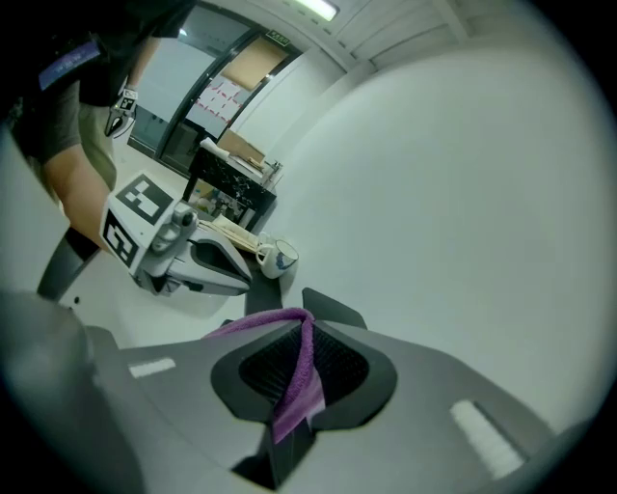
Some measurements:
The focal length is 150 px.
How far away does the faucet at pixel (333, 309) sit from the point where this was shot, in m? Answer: Approximately 0.144 m.
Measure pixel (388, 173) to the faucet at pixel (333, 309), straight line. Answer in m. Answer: Approximately 0.319 m.
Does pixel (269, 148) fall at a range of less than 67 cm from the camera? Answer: No.
